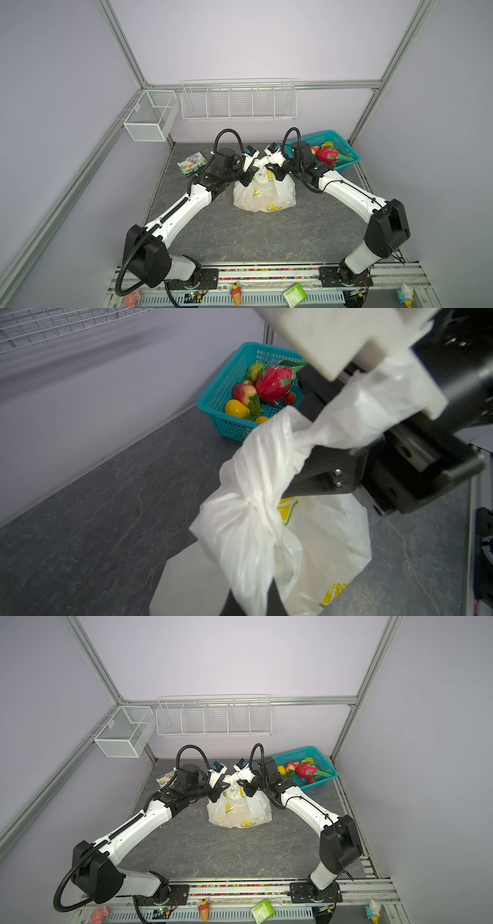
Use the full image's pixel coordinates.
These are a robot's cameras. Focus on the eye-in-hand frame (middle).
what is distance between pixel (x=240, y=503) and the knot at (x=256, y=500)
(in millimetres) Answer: 7 millimeters
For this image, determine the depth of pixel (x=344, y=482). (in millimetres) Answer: 115 millimeters
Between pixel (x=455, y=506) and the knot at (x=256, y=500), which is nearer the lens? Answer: the knot at (x=256, y=500)
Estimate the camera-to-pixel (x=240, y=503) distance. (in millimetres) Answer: 79 millimeters
